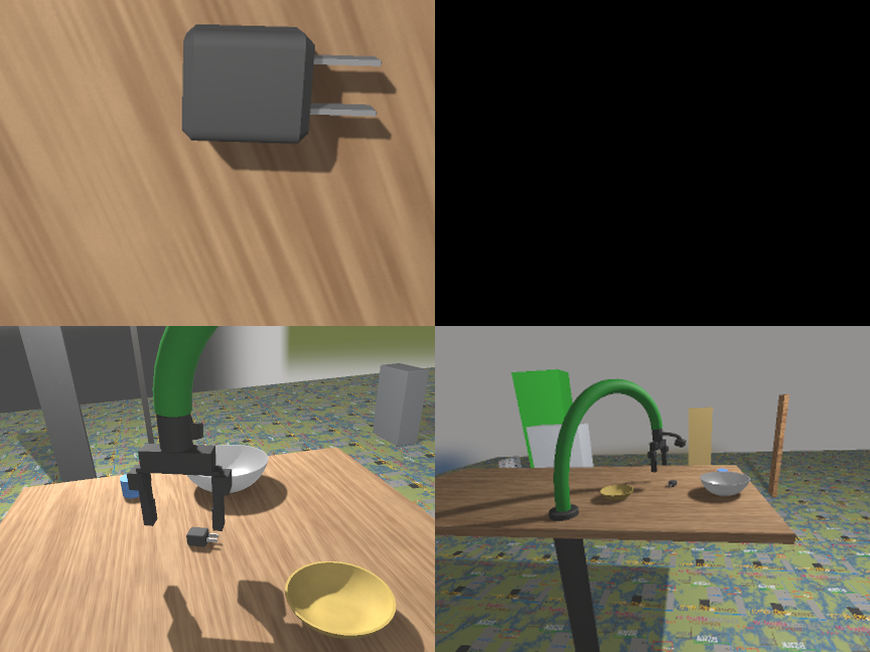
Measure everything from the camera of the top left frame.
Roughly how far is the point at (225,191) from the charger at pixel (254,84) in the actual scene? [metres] About 0.042 metres
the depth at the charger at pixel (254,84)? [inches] About 5.6 inches
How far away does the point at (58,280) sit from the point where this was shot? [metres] About 0.183 metres
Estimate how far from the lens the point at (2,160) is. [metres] About 0.170 metres
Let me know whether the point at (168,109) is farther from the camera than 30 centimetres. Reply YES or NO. NO
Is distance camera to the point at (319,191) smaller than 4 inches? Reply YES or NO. NO
